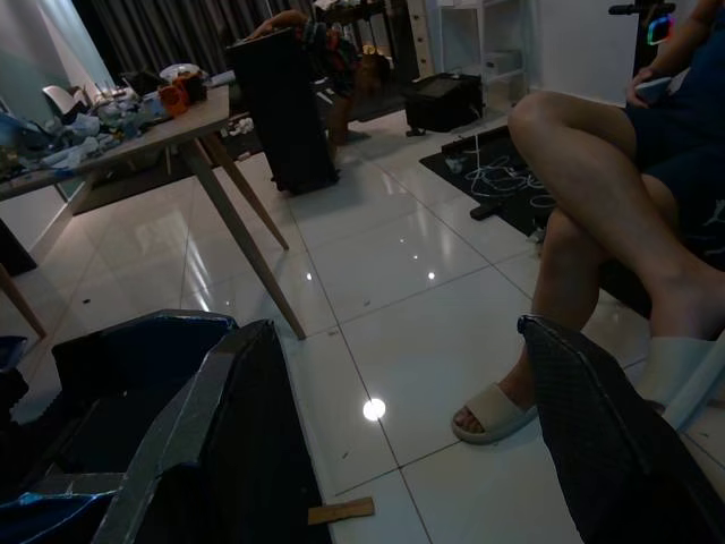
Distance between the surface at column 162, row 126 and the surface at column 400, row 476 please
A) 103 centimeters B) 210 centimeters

A

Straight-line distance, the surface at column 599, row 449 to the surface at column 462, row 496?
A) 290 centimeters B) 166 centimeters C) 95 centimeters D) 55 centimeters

C

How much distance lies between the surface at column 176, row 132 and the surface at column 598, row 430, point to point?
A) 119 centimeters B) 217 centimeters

A

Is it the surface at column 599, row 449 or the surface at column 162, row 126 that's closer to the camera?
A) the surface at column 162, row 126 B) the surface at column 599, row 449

B

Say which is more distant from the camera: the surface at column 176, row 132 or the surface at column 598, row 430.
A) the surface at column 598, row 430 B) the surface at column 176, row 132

B

